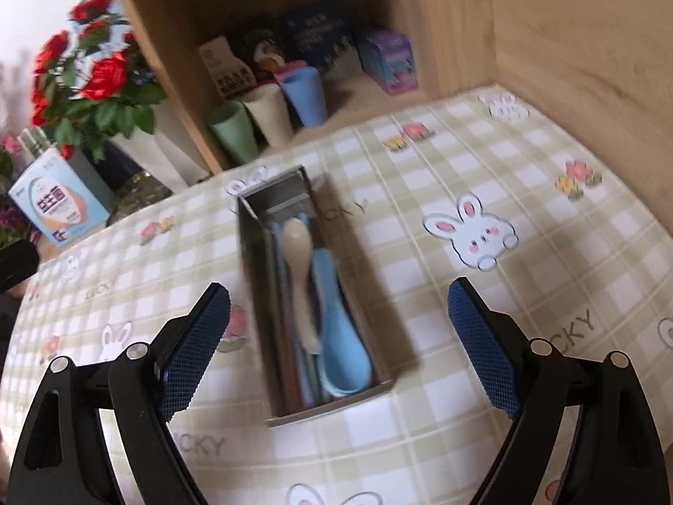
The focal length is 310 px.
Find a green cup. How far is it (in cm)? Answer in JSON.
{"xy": [234, 135], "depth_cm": 50.8}
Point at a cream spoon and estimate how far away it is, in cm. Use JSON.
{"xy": [299, 255], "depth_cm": 31.2}
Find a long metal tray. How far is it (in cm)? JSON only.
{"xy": [336, 407], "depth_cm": 18.3}
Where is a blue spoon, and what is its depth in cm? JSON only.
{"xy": [341, 335], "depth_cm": 23.7}
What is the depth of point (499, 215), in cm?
30.2
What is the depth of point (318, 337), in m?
0.244
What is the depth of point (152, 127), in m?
0.378
